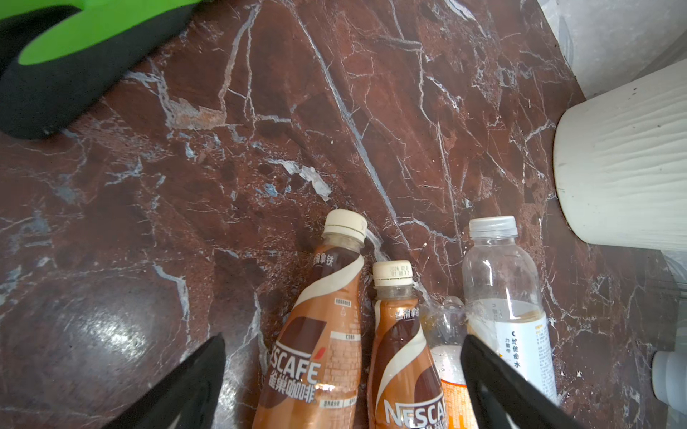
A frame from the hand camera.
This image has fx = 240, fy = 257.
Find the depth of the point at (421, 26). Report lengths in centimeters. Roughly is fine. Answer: 26 cm from the camera.
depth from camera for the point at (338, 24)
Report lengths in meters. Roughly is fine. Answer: Around 0.22 m.
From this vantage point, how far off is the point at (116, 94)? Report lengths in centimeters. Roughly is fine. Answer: Roughly 14 cm from the viewpoint.
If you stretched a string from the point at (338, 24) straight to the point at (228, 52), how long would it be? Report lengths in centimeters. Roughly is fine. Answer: 10 cm
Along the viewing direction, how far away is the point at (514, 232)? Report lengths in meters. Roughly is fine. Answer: Maybe 0.23 m.
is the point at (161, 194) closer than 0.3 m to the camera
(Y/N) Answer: Y
